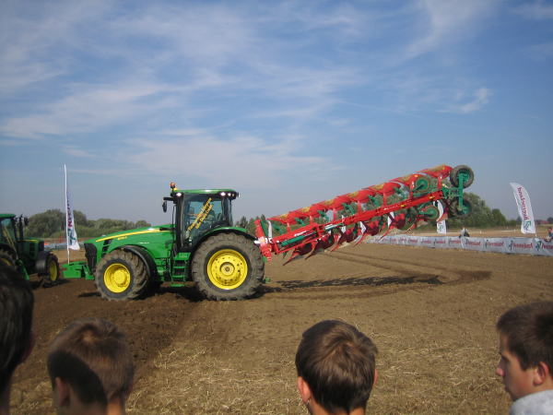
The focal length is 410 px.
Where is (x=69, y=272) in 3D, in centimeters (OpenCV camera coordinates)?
(-506, 159, 1002)

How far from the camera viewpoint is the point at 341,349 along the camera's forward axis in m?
1.66

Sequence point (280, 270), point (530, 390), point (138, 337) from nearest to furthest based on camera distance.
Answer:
point (530, 390) < point (138, 337) < point (280, 270)

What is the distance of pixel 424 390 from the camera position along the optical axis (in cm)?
404

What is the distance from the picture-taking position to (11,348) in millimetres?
1216

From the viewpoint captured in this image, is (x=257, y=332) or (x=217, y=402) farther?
(x=257, y=332)

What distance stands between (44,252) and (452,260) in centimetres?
1546

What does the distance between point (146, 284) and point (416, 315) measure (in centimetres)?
570

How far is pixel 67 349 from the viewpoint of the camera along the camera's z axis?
1.55 m

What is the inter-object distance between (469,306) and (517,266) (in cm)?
801

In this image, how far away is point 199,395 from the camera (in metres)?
4.07

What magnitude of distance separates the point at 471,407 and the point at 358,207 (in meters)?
6.85

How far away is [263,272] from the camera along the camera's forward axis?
9.17 meters

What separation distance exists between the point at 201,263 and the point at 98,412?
24.4 feet

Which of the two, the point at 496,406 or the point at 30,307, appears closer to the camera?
the point at 30,307

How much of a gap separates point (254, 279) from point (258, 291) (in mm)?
1661

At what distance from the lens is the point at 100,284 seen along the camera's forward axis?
358 inches

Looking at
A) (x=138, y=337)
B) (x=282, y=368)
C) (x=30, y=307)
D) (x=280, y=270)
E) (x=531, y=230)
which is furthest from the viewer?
(x=531, y=230)

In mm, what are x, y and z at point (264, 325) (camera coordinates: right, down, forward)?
(-208, 1966, 6855)

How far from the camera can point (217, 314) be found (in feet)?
25.7

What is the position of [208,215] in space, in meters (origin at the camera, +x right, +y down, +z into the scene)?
(-1.60, 0.19, 9.70)

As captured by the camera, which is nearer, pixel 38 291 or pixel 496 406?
pixel 496 406

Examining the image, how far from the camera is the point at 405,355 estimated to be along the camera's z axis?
5.07 m
